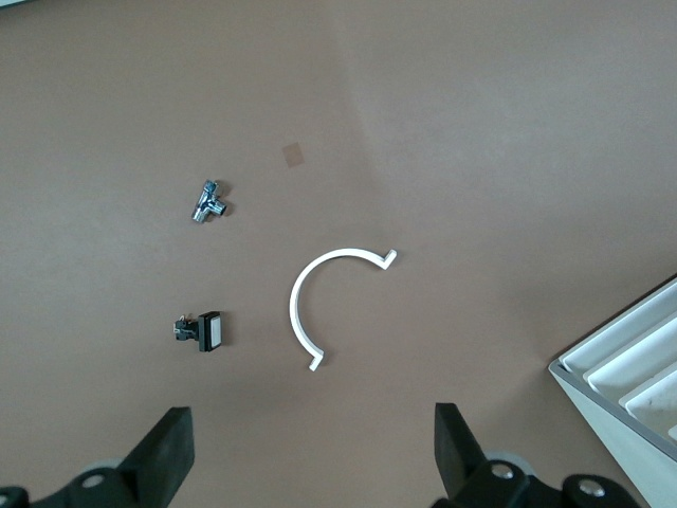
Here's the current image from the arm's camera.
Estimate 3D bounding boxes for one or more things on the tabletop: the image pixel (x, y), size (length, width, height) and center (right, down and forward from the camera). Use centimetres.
1. white curved plastic hook: [383, 262], [19.6, 9.3, 2.0], [-1.3, 5.4, 56.6] cm
2. small black device: [206, 329], [6.3, 4.9, 3.1], [-19.6, 10.6, 57.0] cm

